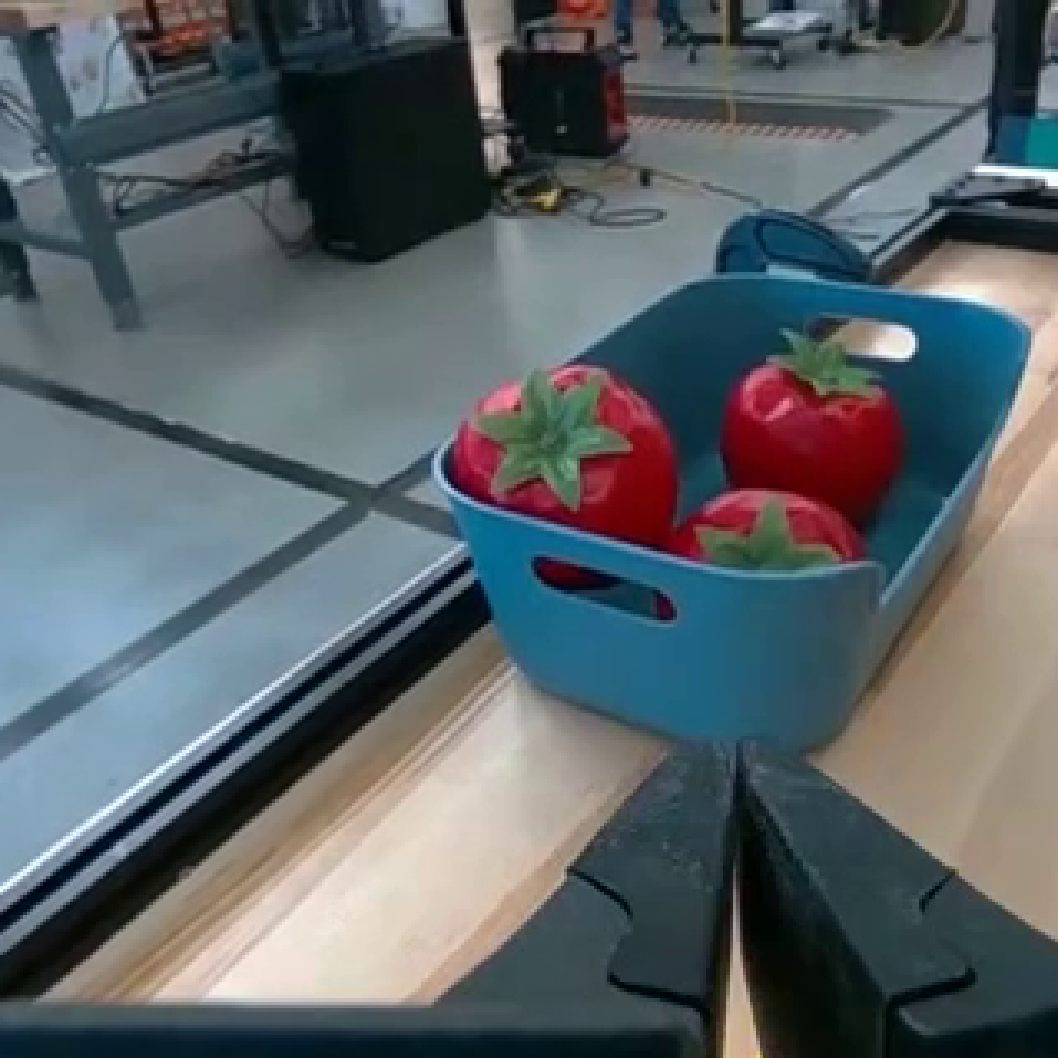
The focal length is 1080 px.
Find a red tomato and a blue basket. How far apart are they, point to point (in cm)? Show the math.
Red tomato: at (814, 432), depth ≈ 38.6 cm
Blue basket: at (754, 664), depth ≈ 28.6 cm
Offset in the image plane ≈ 8.4 cm
Depth offset = 38.6 - 28.6 = 10.0 cm
Straight-line distance = sqrt(offset in the image plane^2 + depth offset^2) = sqrt(8.4^2 + 10.0^2) = 13.1 cm
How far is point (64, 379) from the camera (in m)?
2.994
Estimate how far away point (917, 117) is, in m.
4.787
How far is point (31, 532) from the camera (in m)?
2.319
